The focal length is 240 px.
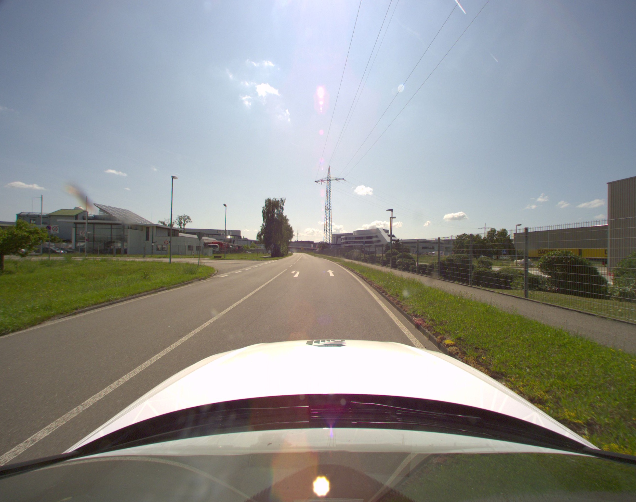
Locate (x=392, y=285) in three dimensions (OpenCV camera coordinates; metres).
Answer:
(2.57, 1.31, 8.78)

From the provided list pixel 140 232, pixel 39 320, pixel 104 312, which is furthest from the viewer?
pixel 140 232

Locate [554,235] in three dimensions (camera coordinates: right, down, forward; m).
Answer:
(6.06, -0.35, 6.20)

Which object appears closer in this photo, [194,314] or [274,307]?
[194,314]

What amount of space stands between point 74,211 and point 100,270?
9413 centimetres

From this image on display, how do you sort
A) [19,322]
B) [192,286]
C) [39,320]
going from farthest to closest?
[192,286]
[39,320]
[19,322]

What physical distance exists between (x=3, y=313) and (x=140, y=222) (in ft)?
151

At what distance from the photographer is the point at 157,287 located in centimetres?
936

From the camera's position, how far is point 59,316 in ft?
18.4

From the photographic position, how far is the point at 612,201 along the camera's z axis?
26320 millimetres

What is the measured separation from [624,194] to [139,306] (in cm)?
4231

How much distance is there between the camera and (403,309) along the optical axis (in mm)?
5666

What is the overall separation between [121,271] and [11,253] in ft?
16.3

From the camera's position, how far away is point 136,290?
27.3ft

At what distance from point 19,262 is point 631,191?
179 feet

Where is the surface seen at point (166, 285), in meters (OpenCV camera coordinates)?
(-6.50, 1.49, 9.91)

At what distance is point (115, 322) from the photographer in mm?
5176

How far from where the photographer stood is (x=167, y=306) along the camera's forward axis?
6.77 meters

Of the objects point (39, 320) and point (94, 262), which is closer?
point (39, 320)

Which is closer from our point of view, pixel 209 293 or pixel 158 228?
pixel 209 293

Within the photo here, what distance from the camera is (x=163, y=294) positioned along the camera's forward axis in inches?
338

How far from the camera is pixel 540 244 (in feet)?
21.7

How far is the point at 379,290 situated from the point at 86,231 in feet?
144
